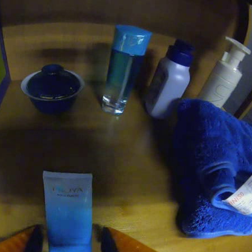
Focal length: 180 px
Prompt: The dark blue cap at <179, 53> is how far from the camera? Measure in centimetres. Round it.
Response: 20 cm

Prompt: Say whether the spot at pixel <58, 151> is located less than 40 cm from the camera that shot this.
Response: yep

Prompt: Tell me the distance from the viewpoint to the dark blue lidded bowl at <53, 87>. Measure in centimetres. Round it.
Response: 20 cm

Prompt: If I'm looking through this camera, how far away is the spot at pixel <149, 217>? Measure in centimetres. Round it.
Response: 16 cm

